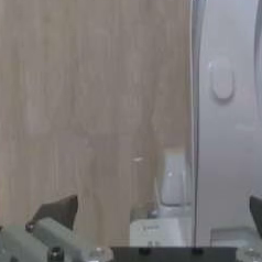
From this vantage point, how far off is point <20, 106>?
[A] 124.3 cm
[B] 82.2 cm
B
How much farther from the viewer is point <88, 230> than point <239, 51>?
[A] 39.9 cm
[B] 72.4 cm
[C] 12.1 cm
[D] 21.9 cm
A
How much distance separates the camera from point <252, 51>?
[A] 48.5 cm
[B] 22.3 cm
[C] 105.7 cm
A
